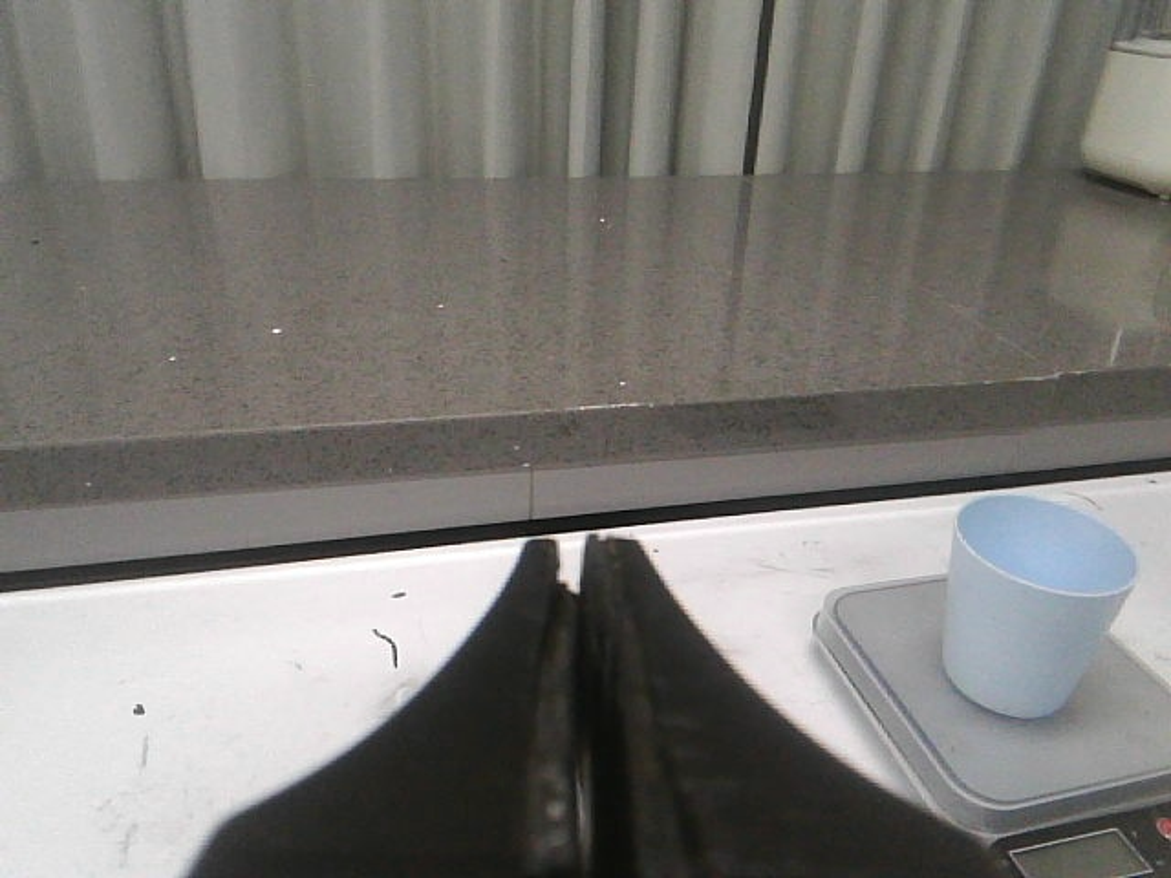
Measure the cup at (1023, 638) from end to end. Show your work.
True size ≈ 10.1 cm
Endpoints: (1005, 713), (1057, 504)
Size in the image = sqrt((1057 - 1005)^2 + (713 - 504)^2) = 215 px
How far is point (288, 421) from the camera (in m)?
0.536
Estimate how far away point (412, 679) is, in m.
0.481
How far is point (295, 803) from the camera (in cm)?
6.2
